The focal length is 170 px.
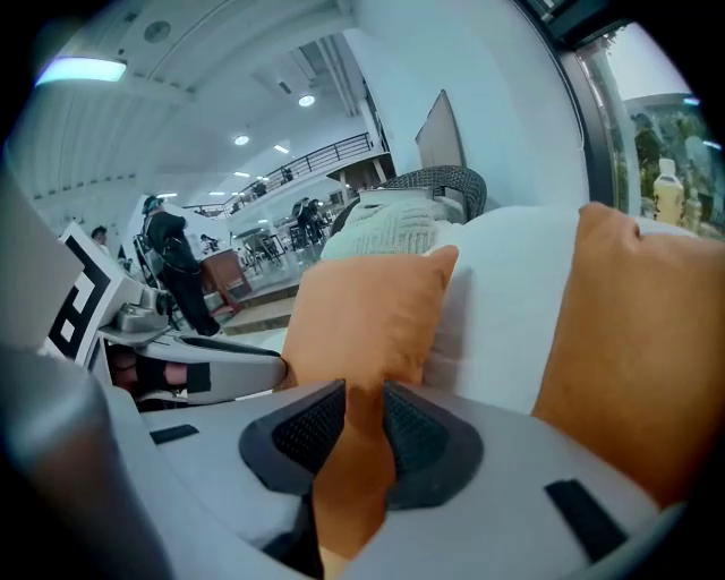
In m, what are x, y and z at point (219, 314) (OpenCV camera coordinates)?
(-1.705, 0.225, 1.686)

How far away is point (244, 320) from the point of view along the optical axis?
133.3 centimetres

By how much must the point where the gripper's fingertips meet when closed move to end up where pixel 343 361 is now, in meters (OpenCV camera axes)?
(-0.006, -0.004, 0.014)

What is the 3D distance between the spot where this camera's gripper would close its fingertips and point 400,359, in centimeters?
3.6

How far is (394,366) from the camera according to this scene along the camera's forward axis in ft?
0.370

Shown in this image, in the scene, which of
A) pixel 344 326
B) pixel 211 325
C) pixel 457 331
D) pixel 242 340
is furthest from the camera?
pixel 211 325

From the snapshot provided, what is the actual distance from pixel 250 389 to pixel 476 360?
20.0 centimetres

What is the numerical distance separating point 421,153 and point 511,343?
4.136ft

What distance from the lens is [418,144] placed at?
0.883 m

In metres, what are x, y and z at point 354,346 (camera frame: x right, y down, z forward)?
(-0.006, 0.039, 0.128)

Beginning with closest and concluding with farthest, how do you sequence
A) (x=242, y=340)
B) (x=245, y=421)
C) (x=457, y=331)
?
1. (x=245, y=421)
2. (x=457, y=331)
3. (x=242, y=340)

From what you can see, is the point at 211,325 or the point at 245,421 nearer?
the point at 245,421

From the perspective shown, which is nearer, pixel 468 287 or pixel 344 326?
pixel 344 326

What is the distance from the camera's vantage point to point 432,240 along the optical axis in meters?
0.280

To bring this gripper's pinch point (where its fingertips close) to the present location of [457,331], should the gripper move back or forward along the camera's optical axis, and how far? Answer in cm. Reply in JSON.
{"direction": "forward", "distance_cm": 5.5}

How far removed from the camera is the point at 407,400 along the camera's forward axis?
78 millimetres

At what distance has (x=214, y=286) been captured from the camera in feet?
4.755

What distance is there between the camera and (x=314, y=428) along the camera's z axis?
0.243 feet

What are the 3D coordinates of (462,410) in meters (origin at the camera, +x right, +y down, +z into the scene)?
(0.045, 0.052, 0.062)

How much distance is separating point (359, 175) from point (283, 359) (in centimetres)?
185.1

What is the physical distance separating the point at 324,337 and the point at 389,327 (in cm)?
5.8

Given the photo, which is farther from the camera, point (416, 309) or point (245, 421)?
point (416, 309)

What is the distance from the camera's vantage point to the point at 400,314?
12.2 centimetres

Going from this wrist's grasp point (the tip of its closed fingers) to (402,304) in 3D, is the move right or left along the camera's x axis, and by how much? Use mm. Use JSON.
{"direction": "right", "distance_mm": 37}

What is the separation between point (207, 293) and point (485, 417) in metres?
2.239

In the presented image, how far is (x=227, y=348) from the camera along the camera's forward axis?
0.127 metres

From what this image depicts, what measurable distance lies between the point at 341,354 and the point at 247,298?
1853 millimetres
